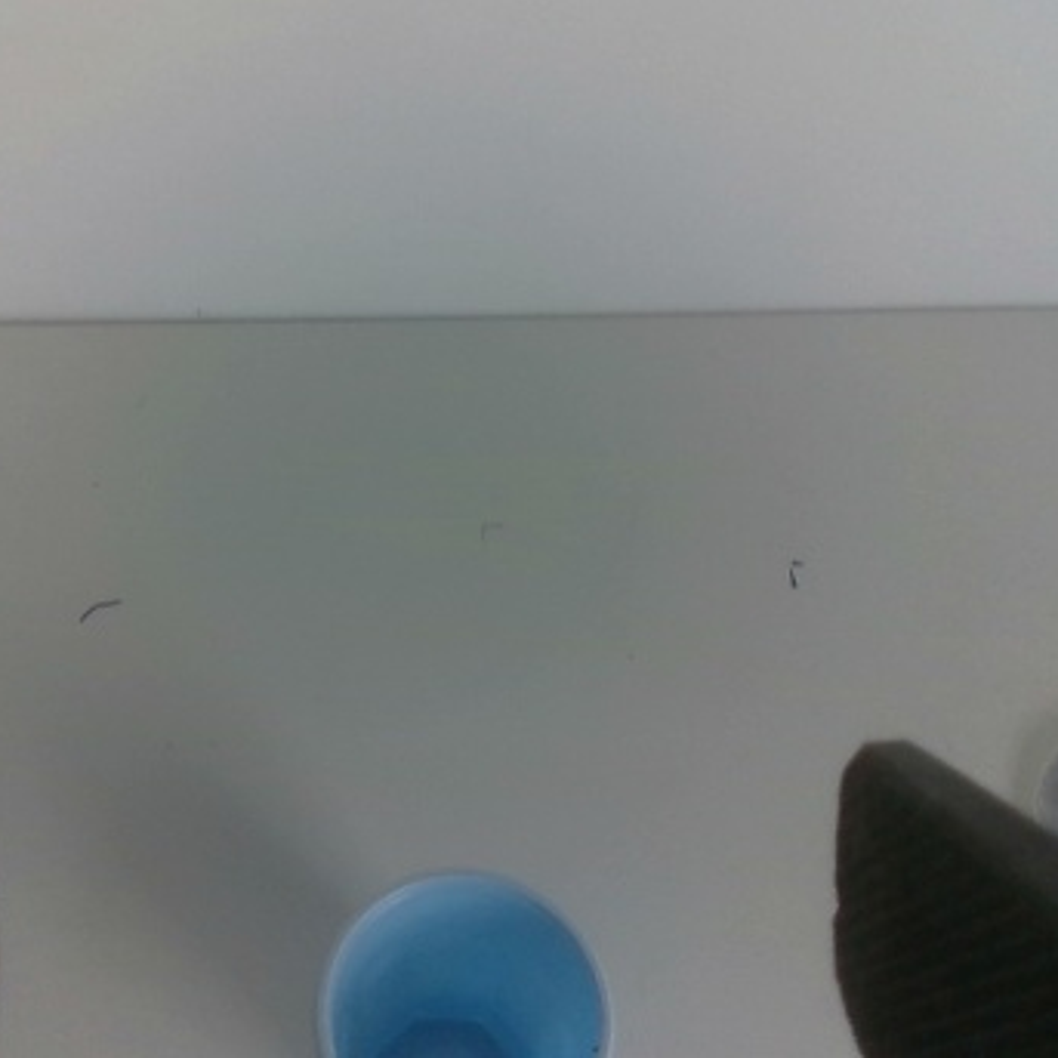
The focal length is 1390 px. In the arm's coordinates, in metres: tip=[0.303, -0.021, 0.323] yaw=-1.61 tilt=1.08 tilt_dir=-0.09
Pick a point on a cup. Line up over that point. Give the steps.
Cup: pixel (467, 982)
Going straight down, the gripper lands: below the picture
Offset right in the picture: about 0.040 m
Offset up in the picture: about 0.101 m
Picture right, in the arm's axes = (cos(yaw), sin(yaw)) = (cos(-1.61), sin(-1.61)) = (-0.039, -0.999)
Picture up, in the arm's axes = (-sin(yaw), cos(yaw)) = (0.999, -0.039)
Move = offset right * picture right + offset up * picture up = 0.040 * (-0.039, -0.999) + 0.101 * (0.999, -0.039) = (0.099, -0.044) m
Target = tip + move = (0.303, -0.021) + (0.099, -0.044) = (0.402, -0.065) m
Distance to move = sqrt(0.099^2 + (-0.044)^2) = 0.108 m
Lined up before moving (within 0.02 m)? 0.108 >= 0.02, so no
